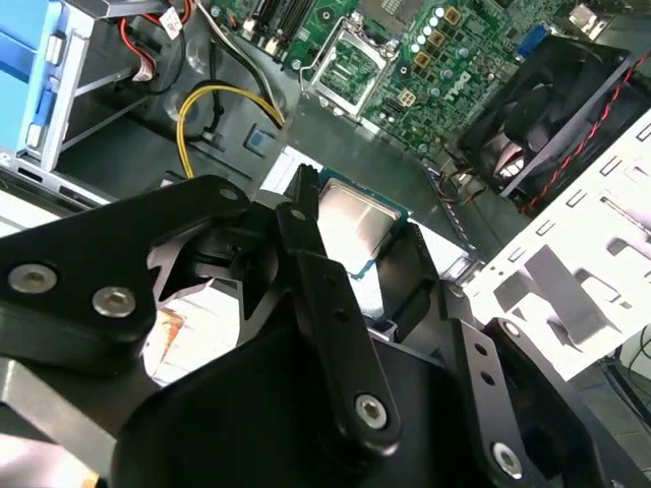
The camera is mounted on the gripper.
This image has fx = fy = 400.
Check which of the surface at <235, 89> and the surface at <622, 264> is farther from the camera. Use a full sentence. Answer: Ranking the surface at <235, 89> and the surface at <622, 264> by depth, the farther comes out as the surface at <622, 264>.
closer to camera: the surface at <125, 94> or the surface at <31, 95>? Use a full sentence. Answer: Of the surface at <125, 94> and the surface at <31, 95>, nearest the camera position is the surface at <31, 95>.
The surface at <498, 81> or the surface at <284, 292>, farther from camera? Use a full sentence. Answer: For the surface at <498, 81> versus the surface at <284, 292>, the deeper object is the surface at <498, 81>.
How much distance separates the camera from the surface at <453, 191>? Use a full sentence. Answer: The estimated depth of the surface at <453, 191> from the camera is 32.6 centimetres.
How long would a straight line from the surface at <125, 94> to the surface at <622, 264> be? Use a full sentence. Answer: The distance of the surface at <125, 94> from the surface at <622, 264> is about 51.0 centimetres.
